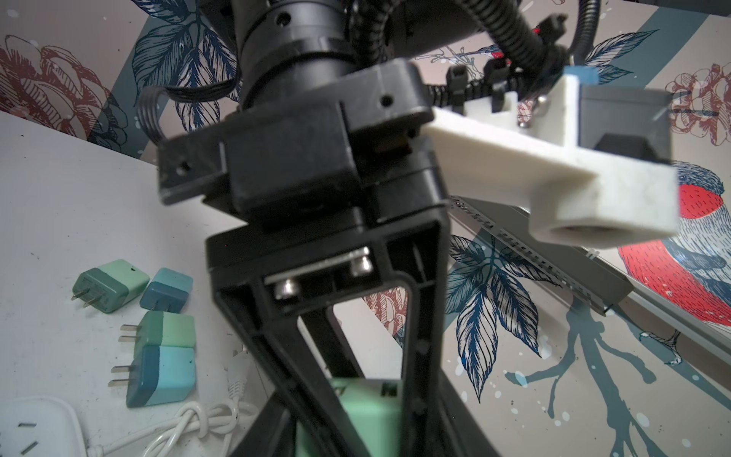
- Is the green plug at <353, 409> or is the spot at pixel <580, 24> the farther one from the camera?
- The spot at pixel <580, 24>
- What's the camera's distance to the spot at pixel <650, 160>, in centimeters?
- 7.8 centimeters
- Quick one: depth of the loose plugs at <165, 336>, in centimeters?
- 25.6 centimeters
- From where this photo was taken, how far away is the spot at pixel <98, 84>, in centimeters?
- 49.2 centimeters
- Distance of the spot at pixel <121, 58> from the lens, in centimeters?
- 49.3 centimeters
